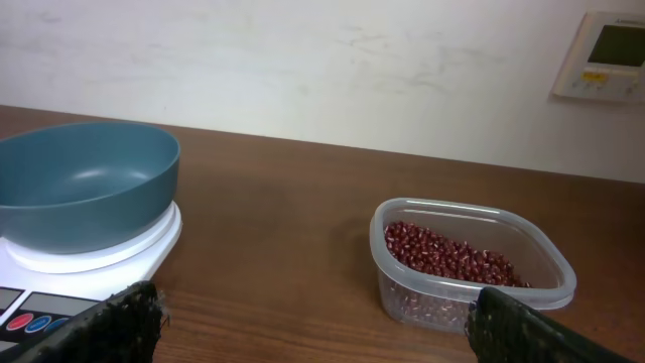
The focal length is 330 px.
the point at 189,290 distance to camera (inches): 11.9
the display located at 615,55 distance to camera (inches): 19.8
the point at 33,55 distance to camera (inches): 23.8
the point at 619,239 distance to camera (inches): 17.3
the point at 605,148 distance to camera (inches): 22.9
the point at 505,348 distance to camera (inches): 3.1
